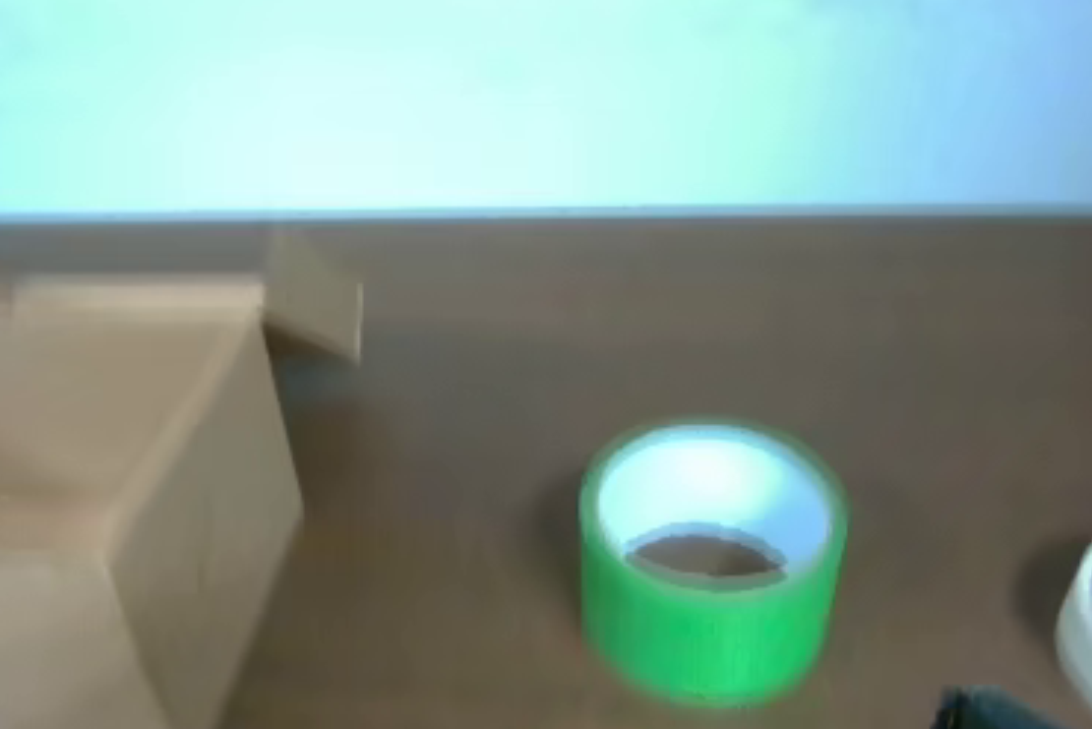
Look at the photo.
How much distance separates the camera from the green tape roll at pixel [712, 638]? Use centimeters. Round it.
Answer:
30 cm
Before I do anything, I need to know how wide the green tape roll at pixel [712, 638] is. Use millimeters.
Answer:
81 mm
